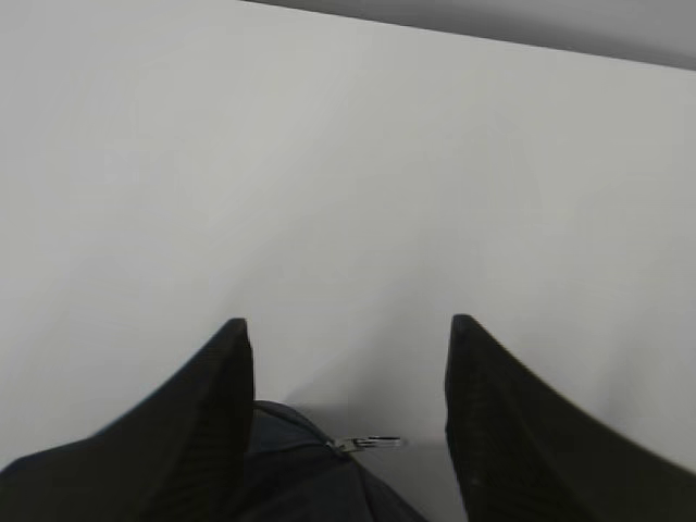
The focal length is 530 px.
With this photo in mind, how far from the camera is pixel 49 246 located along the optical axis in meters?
0.416

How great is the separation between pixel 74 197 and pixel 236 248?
0.162 meters

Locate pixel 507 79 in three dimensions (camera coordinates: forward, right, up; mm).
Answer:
(334, 98, 101)

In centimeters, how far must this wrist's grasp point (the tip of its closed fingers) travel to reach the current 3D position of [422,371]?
17.3

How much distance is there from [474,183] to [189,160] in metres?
0.212

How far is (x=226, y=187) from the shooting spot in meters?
0.379

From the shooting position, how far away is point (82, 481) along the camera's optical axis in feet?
0.208

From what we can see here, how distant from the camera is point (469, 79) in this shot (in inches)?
13.52

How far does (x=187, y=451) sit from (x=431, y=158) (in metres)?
0.278

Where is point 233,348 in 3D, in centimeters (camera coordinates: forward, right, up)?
(10.3, -2.2, -2.1)

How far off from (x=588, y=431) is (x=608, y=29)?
31.6 centimetres

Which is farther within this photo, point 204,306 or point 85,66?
point 85,66

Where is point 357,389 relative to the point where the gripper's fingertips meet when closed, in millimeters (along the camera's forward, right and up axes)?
(172, 5, -56)

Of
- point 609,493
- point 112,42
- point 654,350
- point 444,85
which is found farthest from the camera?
point 112,42

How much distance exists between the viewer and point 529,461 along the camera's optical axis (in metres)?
0.073

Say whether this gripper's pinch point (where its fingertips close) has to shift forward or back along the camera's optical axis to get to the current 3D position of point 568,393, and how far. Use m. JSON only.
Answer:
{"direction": "forward", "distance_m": 0.138}

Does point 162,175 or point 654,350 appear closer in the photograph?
point 654,350

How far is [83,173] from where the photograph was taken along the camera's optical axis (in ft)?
1.417

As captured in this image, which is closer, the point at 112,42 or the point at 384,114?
the point at 384,114

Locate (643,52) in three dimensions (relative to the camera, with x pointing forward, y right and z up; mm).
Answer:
(327, 178, 115)

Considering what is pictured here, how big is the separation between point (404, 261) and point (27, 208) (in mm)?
322

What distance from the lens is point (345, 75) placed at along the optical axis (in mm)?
378

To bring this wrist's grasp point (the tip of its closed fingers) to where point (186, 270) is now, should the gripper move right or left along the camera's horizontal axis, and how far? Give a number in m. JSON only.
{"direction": "left", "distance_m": 0.111}

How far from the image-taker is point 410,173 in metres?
0.333

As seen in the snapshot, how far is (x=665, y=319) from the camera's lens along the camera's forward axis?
25.6cm

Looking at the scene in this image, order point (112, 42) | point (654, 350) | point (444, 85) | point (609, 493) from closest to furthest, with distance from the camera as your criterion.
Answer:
point (609, 493) < point (654, 350) < point (444, 85) < point (112, 42)
